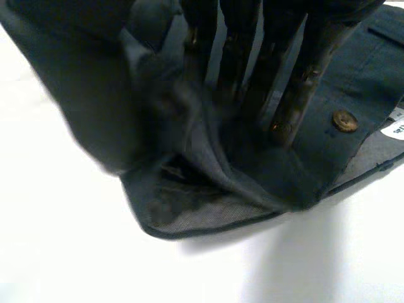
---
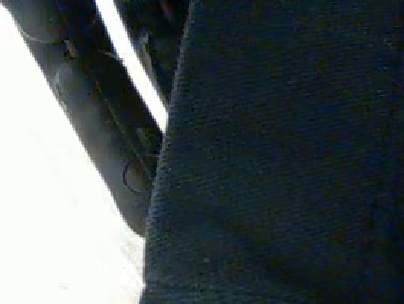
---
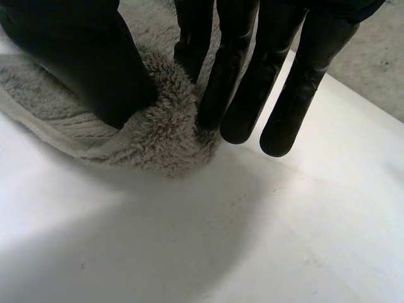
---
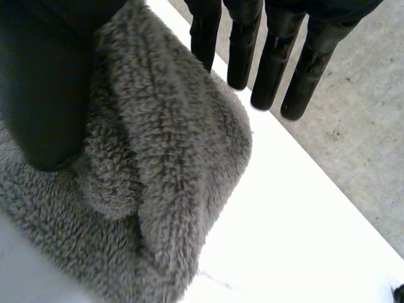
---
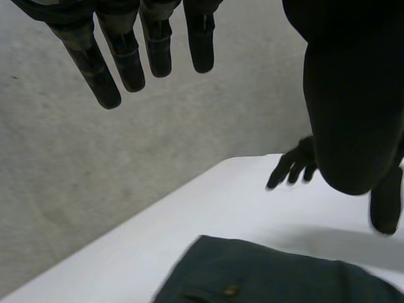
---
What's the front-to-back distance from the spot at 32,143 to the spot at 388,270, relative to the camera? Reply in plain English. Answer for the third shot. Just about 3.5 cm.
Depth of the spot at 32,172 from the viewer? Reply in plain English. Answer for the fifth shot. Its depth is about 58.1 cm.
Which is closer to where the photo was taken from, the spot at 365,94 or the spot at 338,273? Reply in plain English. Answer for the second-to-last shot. the spot at 338,273
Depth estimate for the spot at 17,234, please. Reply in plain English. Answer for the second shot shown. Somewhere near 70.8 cm.
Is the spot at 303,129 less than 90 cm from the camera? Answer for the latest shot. No.
